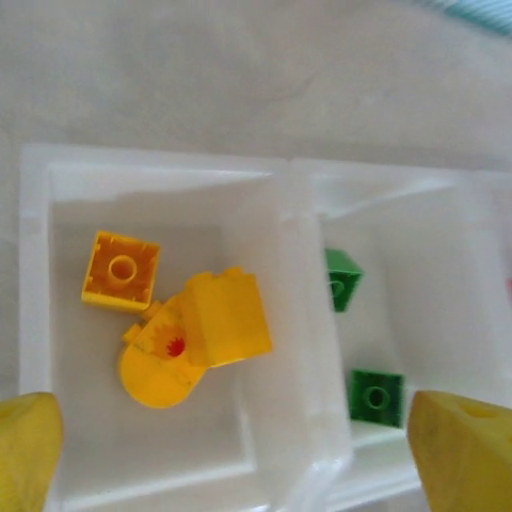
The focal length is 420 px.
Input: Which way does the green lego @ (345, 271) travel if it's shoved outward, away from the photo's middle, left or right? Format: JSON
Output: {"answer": "right"}
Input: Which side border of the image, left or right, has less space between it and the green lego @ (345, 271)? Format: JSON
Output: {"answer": "right"}
